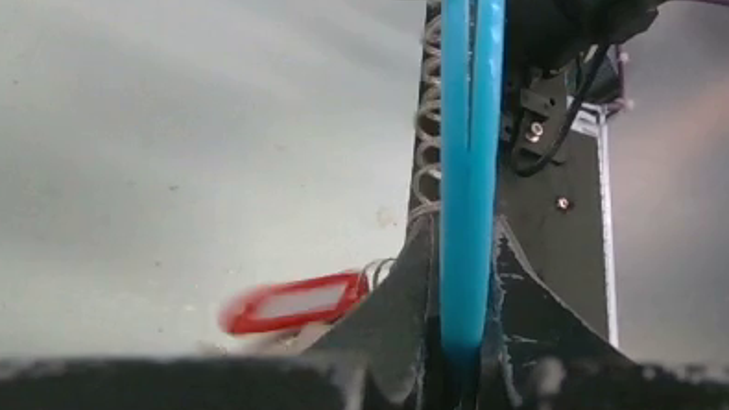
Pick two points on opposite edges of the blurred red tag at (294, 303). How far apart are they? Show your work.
Actual span ≈ 2.6 cm
Edges: (290, 280), (299, 330)
Span in the image = sqrt((299 - 290)^2 + (330 - 280)^2) = 51 px
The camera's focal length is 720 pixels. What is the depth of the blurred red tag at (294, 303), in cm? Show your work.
Depth = focal length * actual span / span in the image = 720 * 2.6 / 51 = 36.7 cm
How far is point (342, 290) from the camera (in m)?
0.385
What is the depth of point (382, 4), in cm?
49.8
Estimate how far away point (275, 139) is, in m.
0.406
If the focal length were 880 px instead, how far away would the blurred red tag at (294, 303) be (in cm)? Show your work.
Depth = focal length * actual span / span in the image = 880 * 2.6 / 51 = 44.9 cm
